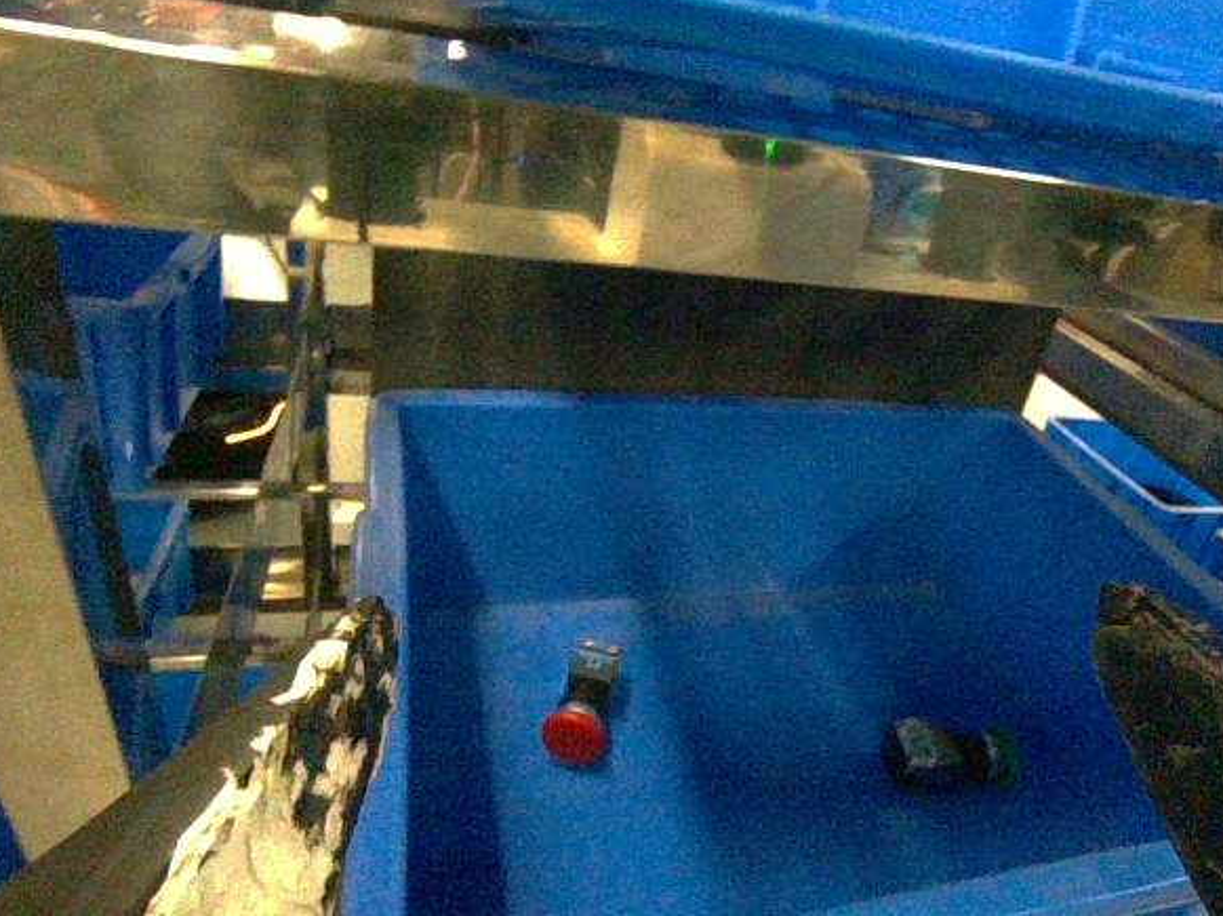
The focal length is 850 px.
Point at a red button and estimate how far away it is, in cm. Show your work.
Position in the image: (573, 735)
Edge pixels: (542, 734), (607, 734)
Span in the image = 607 − 542 = 65 px
True span ≈ 3.8 cm
Distance from the camera = focal length × true span / span in the image = 850 × 3.8 / 65 = 49.7 cm
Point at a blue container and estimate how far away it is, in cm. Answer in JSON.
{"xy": [809, 573], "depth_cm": 67.1}
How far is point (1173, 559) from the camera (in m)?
0.518
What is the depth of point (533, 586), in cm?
59.6
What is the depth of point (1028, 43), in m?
0.209
